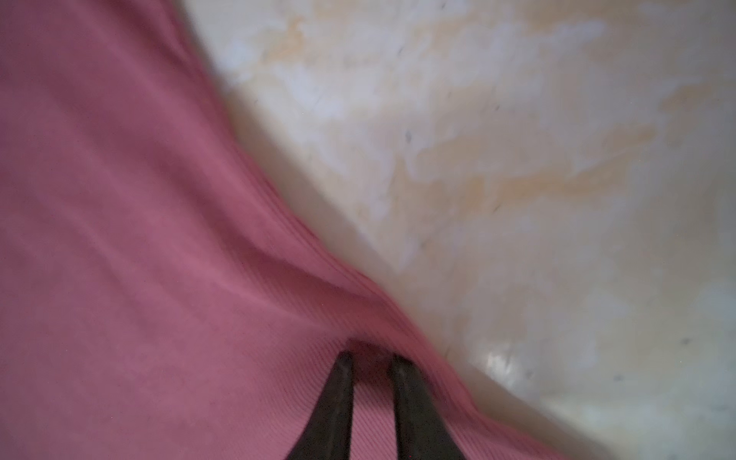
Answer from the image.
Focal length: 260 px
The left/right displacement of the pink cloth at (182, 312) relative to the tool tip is 2.8 in to the left.
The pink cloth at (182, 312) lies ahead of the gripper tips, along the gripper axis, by 0.5 in.
